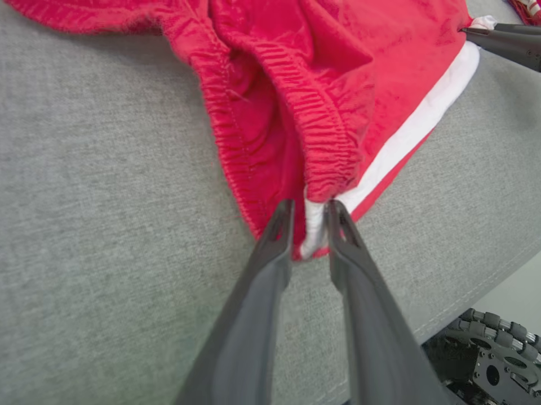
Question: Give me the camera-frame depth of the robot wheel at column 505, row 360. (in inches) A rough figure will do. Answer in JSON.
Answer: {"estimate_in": 14}

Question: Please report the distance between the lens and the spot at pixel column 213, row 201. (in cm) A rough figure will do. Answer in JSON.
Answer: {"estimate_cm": 12}

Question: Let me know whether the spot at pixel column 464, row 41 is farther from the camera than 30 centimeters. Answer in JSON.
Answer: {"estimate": false}

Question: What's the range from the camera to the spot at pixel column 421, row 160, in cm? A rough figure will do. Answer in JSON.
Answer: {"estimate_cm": 16}

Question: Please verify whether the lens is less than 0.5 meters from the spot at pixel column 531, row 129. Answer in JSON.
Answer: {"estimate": true}

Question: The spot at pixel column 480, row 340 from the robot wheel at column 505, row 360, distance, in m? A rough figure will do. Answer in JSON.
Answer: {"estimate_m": 0.04}

